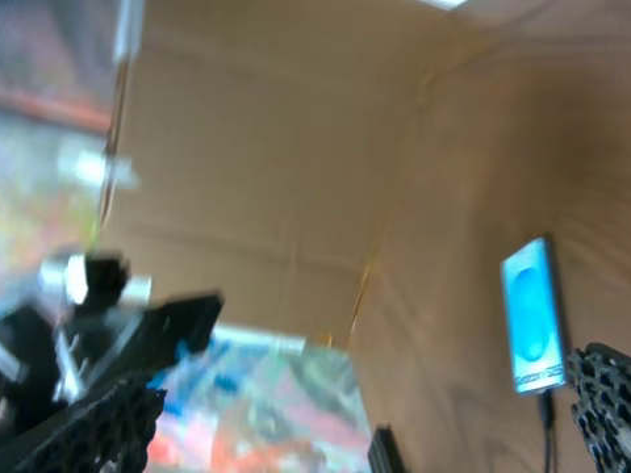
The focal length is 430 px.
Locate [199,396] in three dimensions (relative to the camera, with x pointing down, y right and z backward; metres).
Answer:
(0.407, -0.293, -1.110)

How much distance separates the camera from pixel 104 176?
0.91 m

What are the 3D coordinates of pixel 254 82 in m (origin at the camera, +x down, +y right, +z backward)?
(-0.308, -0.120, -0.858)

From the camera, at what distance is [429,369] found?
1.963ft

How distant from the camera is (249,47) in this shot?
2.756 ft

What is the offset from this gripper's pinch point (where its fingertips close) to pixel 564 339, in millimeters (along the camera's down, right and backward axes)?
(57, 212, -263)

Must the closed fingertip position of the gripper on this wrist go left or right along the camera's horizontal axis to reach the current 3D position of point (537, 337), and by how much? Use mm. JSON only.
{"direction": "right", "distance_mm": 198}

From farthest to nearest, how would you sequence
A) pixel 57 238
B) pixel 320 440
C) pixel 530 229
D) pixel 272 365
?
pixel 320 440
pixel 272 365
pixel 57 238
pixel 530 229

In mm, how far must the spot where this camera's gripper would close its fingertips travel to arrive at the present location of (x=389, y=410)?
677

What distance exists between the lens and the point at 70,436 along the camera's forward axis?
2.96 inches

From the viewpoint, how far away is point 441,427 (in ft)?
1.76

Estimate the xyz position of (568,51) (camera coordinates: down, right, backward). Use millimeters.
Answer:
(-199, 272, -434)

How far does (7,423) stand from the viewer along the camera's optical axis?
40.7 centimetres

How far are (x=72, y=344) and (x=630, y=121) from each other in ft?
1.61

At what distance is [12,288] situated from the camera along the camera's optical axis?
38.25 inches

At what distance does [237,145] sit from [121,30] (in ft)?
0.94

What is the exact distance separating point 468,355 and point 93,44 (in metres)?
0.83

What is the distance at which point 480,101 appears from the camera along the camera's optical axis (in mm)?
617

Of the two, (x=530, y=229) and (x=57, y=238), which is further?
(x=57, y=238)

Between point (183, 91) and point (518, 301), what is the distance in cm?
73.1

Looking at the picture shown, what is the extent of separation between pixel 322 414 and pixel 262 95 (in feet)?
2.70

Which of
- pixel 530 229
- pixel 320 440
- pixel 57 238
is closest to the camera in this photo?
pixel 530 229

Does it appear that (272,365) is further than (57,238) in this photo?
Yes

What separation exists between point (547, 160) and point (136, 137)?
762mm

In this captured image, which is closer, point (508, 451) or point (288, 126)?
point (508, 451)

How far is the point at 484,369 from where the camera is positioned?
0.47m

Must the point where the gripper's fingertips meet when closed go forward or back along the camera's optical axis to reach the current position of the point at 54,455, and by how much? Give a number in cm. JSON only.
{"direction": "back", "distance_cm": 2.2}
